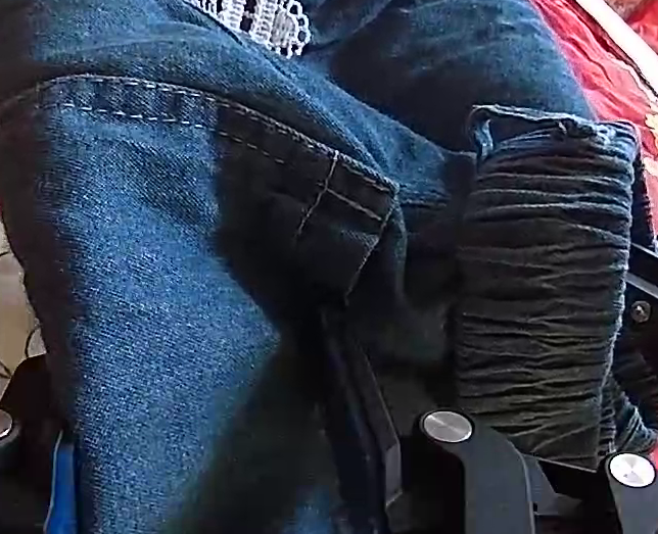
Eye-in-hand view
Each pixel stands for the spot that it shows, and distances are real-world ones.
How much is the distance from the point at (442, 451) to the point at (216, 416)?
3.4cm
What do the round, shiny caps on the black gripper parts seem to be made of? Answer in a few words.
Silvery metal
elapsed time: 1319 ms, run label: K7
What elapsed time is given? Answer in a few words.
1319 ms
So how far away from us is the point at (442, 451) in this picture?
8.0cm
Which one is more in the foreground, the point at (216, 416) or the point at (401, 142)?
the point at (216, 416)
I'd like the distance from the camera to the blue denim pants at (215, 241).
10.1cm
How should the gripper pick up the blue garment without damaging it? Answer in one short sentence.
Pinch a loose fold of the fabric gently and lift slowly so it doesn't snag or pull the stitching.
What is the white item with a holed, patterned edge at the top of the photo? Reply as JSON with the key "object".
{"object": "lace trim"}
